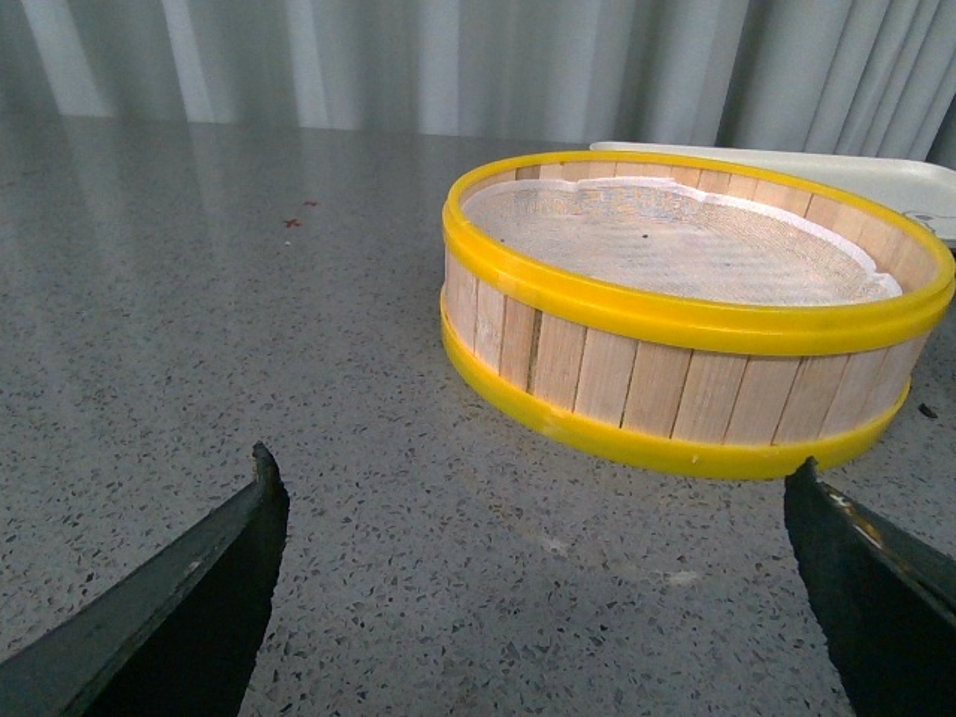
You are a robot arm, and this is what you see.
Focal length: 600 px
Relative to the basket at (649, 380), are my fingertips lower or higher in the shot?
Lower
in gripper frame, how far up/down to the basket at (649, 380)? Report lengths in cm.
3.5 cm down
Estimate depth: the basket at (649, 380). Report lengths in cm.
20.2 cm
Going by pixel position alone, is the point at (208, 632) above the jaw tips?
No
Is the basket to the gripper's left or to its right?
Right
